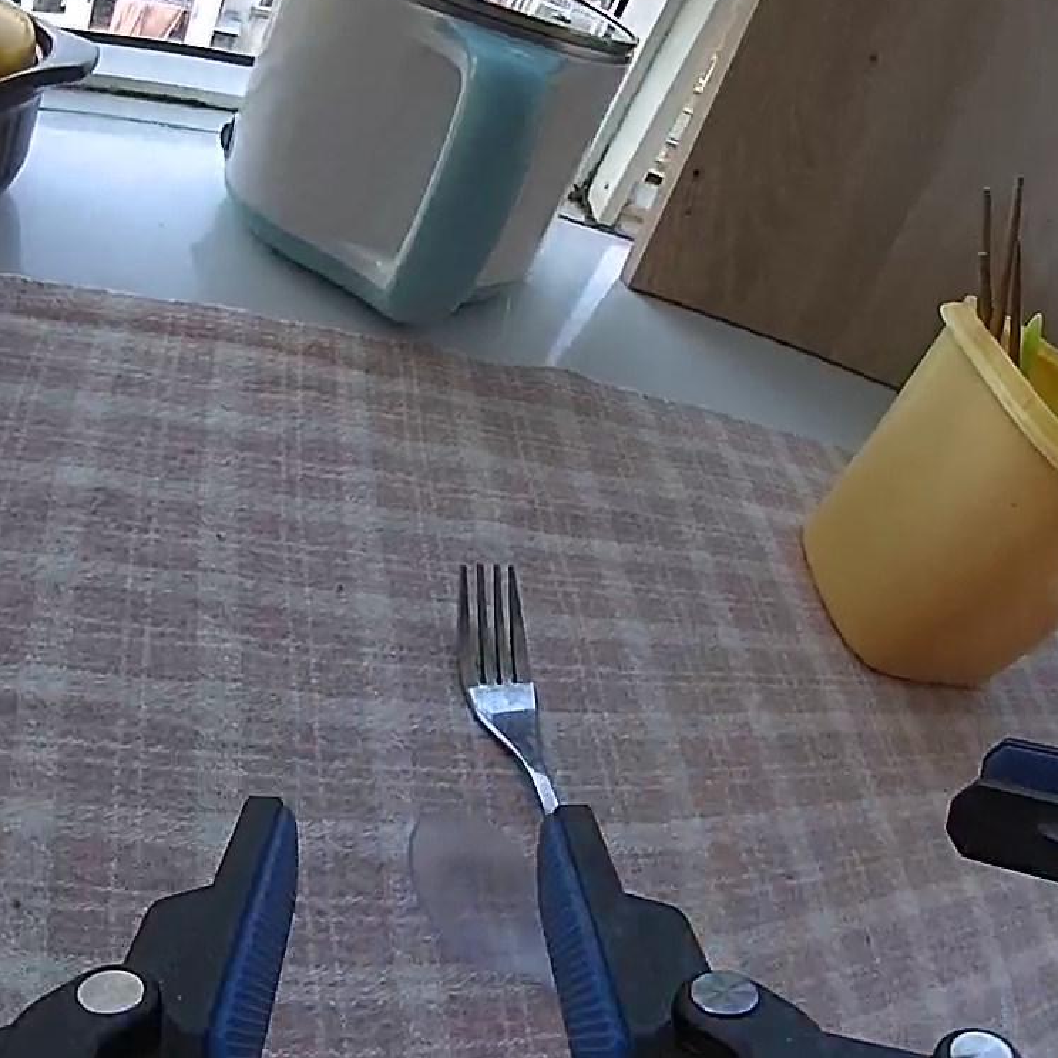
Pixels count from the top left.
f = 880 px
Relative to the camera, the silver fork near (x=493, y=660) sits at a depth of 274 mm.
